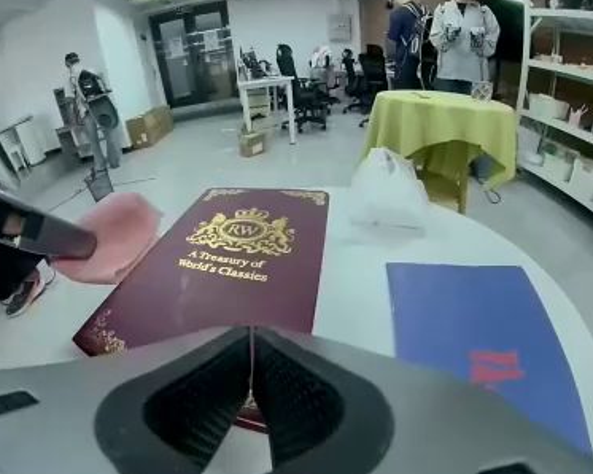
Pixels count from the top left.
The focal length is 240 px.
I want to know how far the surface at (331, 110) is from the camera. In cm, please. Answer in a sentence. The surface at (331, 110) appears at a camera distance of 408.7 centimetres.
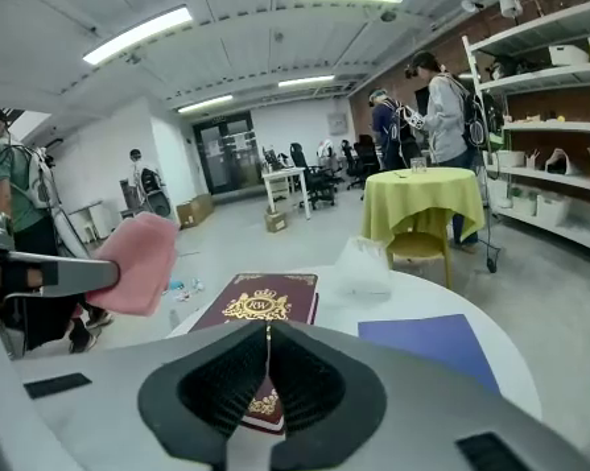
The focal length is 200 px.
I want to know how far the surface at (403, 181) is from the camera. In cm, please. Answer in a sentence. The surface at (403, 181) appears at a camera distance of 88.8 centimetres.
